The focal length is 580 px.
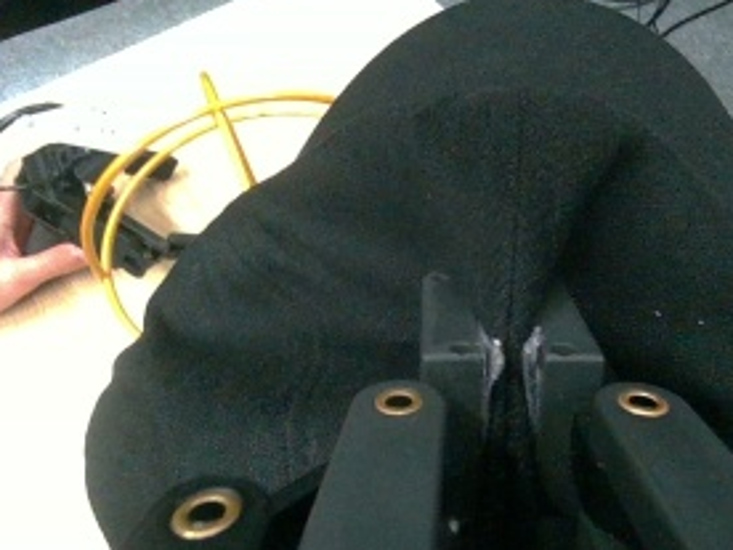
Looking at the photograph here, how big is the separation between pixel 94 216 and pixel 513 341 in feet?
1.343

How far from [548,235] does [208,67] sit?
0.582 m

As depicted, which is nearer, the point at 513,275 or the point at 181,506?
the point at 181,506

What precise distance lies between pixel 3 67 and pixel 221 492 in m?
1.706

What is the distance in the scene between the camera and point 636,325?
0.107 m

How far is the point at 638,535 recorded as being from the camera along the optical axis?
57 millimetres

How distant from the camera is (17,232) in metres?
0.462

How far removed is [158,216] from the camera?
0.527 m

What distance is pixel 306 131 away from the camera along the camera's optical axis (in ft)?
1.839

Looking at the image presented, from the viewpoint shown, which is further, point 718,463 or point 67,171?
point 67,171

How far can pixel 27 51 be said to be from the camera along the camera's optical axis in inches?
58.39

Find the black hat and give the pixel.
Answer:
[505,195]

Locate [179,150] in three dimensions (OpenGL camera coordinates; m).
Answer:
(-0.172, 0.116, -0.560)

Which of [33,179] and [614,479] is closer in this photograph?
[614,479]

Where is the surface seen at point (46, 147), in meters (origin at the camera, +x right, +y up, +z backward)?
(-0.212, 0.085, -0.411)

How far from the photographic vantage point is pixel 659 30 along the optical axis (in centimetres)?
147.2

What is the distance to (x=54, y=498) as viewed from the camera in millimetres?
422

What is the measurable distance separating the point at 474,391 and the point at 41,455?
0.449 meters
